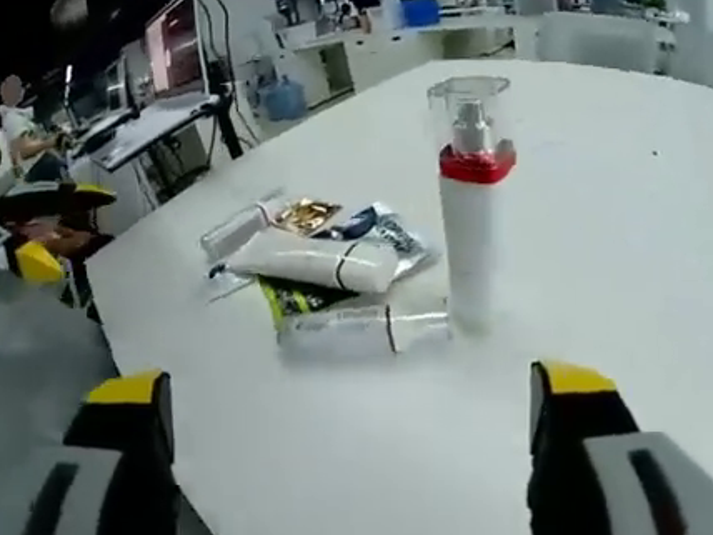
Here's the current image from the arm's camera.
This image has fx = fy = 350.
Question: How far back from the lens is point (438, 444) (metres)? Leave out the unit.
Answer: 0.186

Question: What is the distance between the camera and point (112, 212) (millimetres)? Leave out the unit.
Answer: 1600

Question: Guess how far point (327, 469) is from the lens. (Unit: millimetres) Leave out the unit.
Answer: 189

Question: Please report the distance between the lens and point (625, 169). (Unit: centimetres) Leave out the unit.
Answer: 32.8

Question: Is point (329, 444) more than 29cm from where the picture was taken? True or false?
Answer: false

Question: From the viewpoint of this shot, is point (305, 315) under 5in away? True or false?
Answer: false

